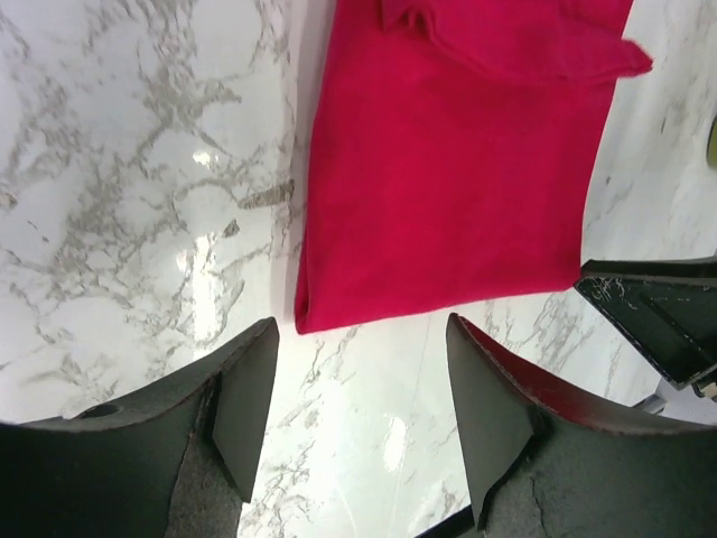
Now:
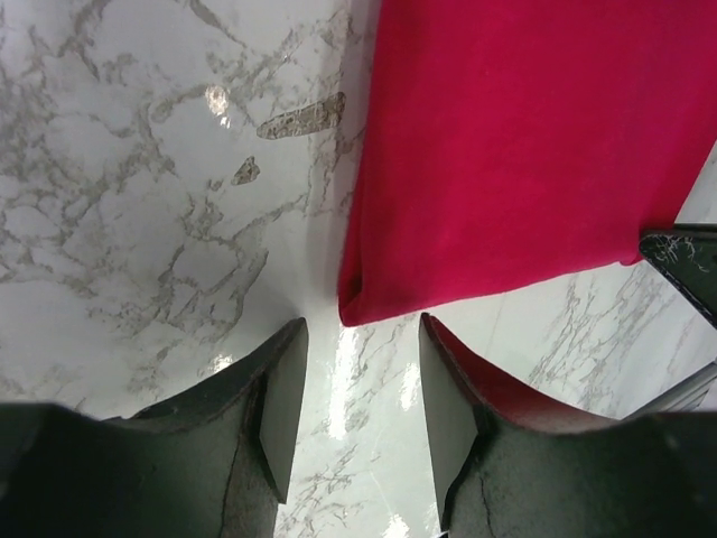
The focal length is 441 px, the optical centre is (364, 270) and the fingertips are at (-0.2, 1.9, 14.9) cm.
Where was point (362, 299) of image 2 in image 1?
[310, 316]
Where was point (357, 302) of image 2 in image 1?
[307, 318]
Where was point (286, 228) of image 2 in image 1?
[257, 266]
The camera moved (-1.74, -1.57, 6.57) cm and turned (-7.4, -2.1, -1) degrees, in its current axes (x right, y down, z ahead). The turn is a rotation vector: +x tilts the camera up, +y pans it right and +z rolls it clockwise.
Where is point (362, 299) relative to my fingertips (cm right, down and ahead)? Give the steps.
Same point in image 1: (310, 316)
Lens distortion: small
Corrected for the turn = (310, 316) rotated by (7.4, 2.1, 1) degrees = (326, 258)
Parallax in y = 258 - 299 = -41 px
Pixels from centre = 258 - 270 = -12 px
Depth = (focal length * move down - pixels from centre * move ahead) / parallax = (441 * (-1.57) - (-12) * 6.57) / (-41) = (-692.37 - (-78.84)) / (-41) = -613.53 / (-41) = 15.0 cm
Right of the camera = (x - centre x) * depth / focal length = (362 - 364) * 15.0 / 441 = -0.1 cm
Down from the camera = (y - centre y) * depth / focal length = (299 - 270) * 15.0 / 441 = 1.0 cm
From the fingertips = (right, down, depth) - fingertips = (-0.1, 1.0, 15.0) - (-0.2, 1.9, 14.9) = (0.1, -0.9, 0.1) cm
Between the fingers? maybe
